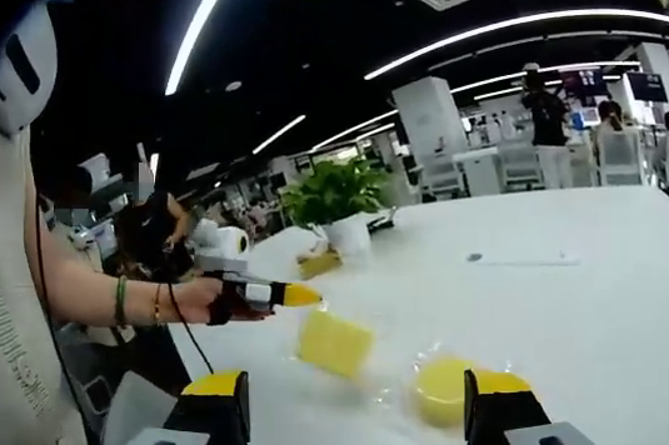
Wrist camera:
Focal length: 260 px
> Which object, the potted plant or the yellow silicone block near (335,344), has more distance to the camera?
potted plant
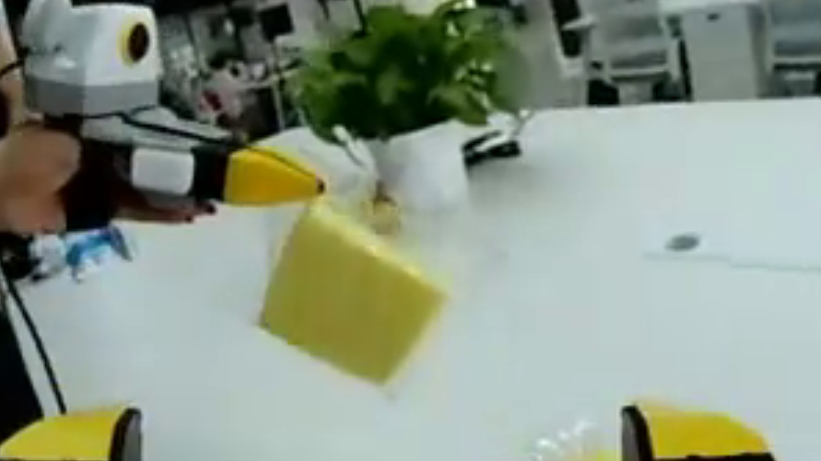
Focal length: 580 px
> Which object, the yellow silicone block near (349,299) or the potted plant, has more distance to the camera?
potted plant
